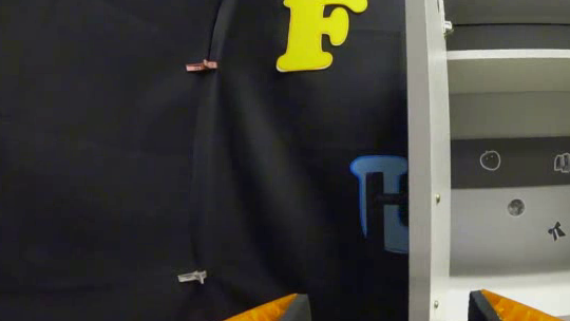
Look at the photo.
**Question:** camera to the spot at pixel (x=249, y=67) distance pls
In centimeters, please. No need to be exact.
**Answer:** 105 cm.

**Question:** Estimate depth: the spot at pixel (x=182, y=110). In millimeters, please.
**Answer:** 979 mm.

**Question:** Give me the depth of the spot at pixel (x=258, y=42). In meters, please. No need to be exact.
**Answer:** 1.05 m.

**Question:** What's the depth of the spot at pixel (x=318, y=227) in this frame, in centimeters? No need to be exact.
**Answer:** 96 cm.

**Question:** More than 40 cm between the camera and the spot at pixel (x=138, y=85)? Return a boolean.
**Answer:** True

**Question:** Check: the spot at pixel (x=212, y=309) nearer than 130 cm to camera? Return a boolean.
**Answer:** True

